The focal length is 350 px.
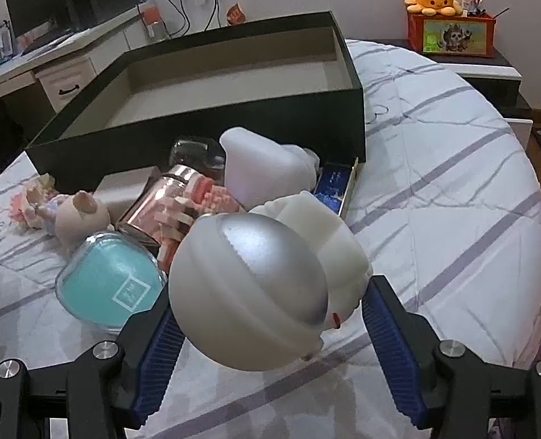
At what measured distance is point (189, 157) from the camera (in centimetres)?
21.2

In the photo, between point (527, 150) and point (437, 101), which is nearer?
point (437, 101)

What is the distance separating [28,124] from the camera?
202.5 centimetres

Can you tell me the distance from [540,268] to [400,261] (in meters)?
0.087

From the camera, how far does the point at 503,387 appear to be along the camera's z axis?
6.3 cm

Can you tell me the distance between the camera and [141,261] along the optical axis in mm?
170

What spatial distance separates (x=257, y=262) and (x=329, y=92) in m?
0.149

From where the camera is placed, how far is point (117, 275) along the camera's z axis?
165mm

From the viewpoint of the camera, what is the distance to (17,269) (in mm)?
220

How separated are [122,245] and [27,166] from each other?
0.278 m

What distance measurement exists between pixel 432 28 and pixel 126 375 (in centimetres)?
132.5

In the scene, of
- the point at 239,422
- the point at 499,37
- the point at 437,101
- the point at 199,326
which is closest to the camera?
the point at 199,326

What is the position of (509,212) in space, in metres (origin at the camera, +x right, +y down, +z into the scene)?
(0.144, -0.002, 0.176)

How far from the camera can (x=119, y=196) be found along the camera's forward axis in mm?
231

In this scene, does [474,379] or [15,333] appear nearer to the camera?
[474,379]

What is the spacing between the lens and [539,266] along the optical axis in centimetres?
15.3

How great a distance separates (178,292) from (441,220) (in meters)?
0.156

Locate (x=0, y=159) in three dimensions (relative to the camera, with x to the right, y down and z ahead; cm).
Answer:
(-151.7, -30.6, 152.3)

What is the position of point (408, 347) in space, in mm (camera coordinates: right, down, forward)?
(33, 32, 77)

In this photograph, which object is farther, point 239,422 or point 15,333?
point 15,333

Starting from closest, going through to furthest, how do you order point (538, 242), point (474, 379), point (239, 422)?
point (474, 379) < point (239, 422) < point (538, 242)

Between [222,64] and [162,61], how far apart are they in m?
0.082

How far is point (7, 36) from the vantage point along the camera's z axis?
1.478 metres
